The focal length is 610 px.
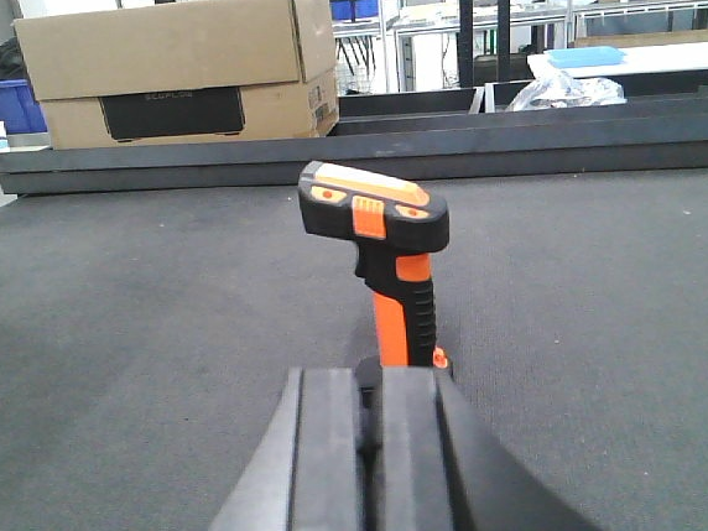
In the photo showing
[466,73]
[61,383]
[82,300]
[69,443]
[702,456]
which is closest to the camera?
[702,456]

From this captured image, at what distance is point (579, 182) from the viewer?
88.4cm

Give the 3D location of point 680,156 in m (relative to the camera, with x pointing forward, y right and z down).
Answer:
(0.889, 0.478, -0.160)

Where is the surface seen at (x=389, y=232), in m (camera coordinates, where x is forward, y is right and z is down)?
(0.405, 0.024, -0.022)

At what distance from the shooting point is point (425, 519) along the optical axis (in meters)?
0.080

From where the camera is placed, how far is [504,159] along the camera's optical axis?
0.944 meters

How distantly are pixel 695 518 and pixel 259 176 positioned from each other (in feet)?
2.727

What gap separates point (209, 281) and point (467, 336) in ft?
1.063

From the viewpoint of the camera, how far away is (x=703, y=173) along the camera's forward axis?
860mm

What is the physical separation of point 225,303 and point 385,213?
32.1 centimetres

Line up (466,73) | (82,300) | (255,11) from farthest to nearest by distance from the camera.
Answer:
(466,73) > (255,11) > (82,300)

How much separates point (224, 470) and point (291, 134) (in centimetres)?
70.9

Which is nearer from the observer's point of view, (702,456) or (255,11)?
(702,456)

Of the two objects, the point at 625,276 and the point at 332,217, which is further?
the point at 625,276

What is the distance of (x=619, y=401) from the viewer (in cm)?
45.3

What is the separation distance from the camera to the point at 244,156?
1.030 m

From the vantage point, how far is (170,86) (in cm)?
102.9

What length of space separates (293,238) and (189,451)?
0.401 m

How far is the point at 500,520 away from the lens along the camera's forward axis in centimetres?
7.5

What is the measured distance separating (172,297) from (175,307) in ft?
0.086

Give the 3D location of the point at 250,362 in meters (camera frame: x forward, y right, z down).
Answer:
(0.559, -0.093, 0.087)

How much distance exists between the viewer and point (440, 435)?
9.6 cm

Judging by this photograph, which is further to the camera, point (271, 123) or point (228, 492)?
point (271, 123)
